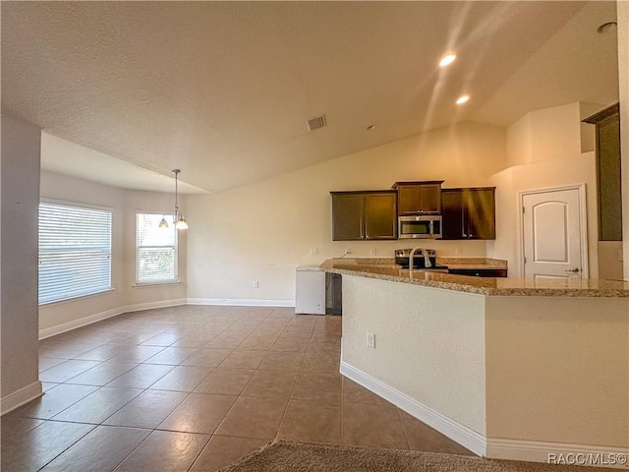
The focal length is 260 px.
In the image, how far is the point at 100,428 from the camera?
6.26 feet

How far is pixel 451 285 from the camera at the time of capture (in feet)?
5.49

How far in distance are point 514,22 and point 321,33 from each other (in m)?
2.01

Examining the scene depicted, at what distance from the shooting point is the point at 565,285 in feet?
5.25

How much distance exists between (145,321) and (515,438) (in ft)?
16.5

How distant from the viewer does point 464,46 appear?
2656 mm

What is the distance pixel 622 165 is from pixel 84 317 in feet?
21.6

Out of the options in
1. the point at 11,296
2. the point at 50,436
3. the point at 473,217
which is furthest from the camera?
the point at 473,217

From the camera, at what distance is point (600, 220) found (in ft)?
8.45

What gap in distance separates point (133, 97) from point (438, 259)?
5.03 meters

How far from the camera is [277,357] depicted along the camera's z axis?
3.08 meters

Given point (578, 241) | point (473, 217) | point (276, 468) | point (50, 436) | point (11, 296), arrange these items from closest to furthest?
point (276, 468) < point (50, 436) < point (11, 296) < point (578, 241) < point (473, 217)

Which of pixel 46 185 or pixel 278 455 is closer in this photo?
pixel 278 455

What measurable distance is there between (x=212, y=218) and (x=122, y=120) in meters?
3.28

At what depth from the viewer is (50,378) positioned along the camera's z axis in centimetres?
261

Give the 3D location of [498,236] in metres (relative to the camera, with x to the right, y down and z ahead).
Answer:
(3.23, 0.01, 4.61)

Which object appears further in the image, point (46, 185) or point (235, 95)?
point (46, 185)

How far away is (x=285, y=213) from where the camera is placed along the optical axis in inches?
213

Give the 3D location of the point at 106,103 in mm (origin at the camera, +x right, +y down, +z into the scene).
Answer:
(-1696, -1079, 2150)

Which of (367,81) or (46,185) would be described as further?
(46,185)

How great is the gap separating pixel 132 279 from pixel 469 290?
5.74 meters

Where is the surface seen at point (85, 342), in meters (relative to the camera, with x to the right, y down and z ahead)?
(-3.06, 1.43, 3.53)

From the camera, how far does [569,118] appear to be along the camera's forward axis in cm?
394
